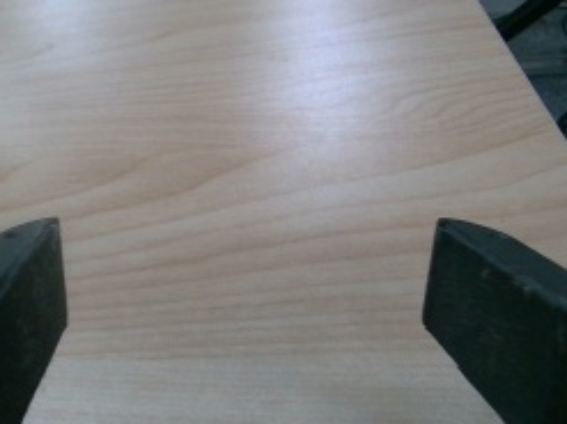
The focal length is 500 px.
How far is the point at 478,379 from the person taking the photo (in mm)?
87

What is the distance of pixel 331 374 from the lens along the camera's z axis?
12.9 cm

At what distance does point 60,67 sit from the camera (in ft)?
0.777

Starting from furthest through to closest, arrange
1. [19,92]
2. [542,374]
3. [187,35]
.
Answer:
[187,35] → [19,92] → [542,374]

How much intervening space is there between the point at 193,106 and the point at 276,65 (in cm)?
4.4

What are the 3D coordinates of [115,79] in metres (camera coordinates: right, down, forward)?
(-0.079, -0.063, 0.226)

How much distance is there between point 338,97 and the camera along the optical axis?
207 millimetres

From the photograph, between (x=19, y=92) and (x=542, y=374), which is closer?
(x=542, y=374)

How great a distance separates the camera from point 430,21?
0.798 ft

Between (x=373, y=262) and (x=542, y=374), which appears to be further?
(x=373, y=262)

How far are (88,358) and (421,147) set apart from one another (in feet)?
0.429

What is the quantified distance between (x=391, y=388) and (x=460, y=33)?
6.72 inches

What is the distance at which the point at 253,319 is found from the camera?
13.9 centimetres

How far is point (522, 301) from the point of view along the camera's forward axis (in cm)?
7.8

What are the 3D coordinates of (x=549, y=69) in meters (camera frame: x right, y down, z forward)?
(0.739, -0.401, 1.541)

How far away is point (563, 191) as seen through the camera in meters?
0.169

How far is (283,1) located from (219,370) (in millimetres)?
206

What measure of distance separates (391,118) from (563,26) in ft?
5.854

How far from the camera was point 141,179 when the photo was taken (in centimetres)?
17.9

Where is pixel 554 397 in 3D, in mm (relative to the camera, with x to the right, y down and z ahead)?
(36, 25, 72)

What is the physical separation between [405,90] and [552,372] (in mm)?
153

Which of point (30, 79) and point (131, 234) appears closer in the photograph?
point (131, 234)

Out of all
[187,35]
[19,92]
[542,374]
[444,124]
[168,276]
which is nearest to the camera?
[542,374]
